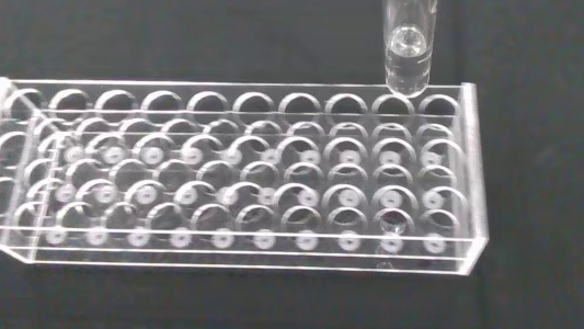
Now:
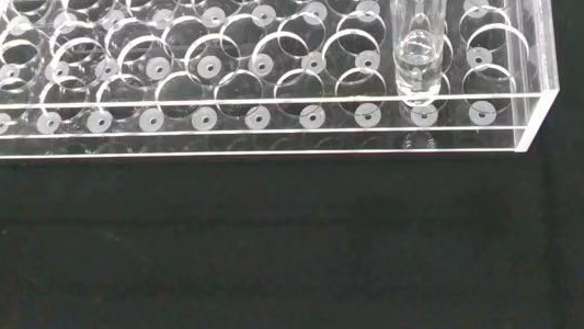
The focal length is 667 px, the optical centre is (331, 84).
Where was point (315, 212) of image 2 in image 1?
[306, 317]
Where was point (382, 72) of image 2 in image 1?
[361, 209]
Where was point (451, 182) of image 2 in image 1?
[411, 296]
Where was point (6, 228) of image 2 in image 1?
[58, 323]
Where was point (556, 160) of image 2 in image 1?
[488, 282]
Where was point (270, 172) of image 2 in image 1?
[272, 283]
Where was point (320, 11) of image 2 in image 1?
[315, 157]
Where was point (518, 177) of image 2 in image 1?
[460, 294]
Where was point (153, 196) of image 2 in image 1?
[179, 300]
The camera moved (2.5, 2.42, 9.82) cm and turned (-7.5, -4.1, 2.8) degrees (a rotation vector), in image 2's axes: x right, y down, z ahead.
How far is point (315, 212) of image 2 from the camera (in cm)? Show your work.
Same point in image 1: (306, 317)
Lens distortion: small
Without the rotation = (306, 317) rotated by (7.5, 4.1, -2.8) degrees = (363, 223)
Disparity in x = 363 - 315 = 48 px
Pixels from centre = 363 - 331 = 32 px
Depth = (focal length * move right - pixels from centre * move ahead) / disparity = (667 * 2.5 - 32 * 9.82) / 48 = (1667.5 - 314.24) / 48 = 1353.26 / 48 = 28.2 cm
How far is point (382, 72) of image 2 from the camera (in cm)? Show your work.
Same point in image 1: (361, 209)
Lens distortion: small
Without the rotation = (361, 209) rotated by (7.5, 4.1, -2.8) degrees = (412, 118)
Disparity in y = 118 - 72 = 46 px
Pixels from centre = 118 - 84 = 34 px
Depth = (focal length * move down - pixels from centre * move ahead) / disparity = (667 * 2.42 - 34 * 9.82) / 46 = (1614.14 - 333.88) / 46 = 1280.26 / 46 = 27.8 cm
